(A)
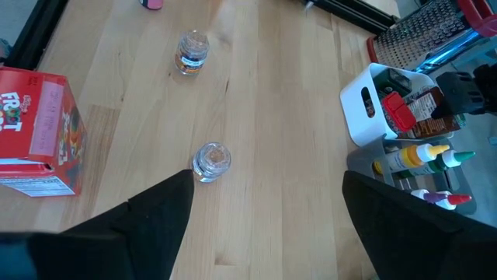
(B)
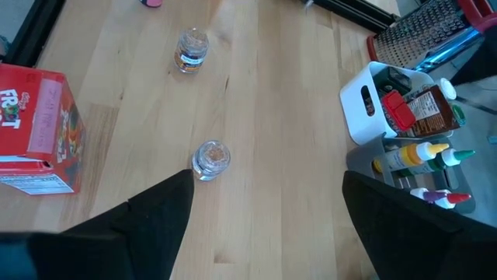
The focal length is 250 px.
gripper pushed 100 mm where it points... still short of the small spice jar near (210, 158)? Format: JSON {"answer": true}
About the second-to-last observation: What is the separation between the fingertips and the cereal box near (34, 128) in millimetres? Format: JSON {"answer_mm": 164}
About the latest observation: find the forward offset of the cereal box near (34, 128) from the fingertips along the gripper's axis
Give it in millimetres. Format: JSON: {"answer_mm": 61}
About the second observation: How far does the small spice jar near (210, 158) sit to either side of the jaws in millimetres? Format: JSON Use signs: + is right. {"right_mm": -52}
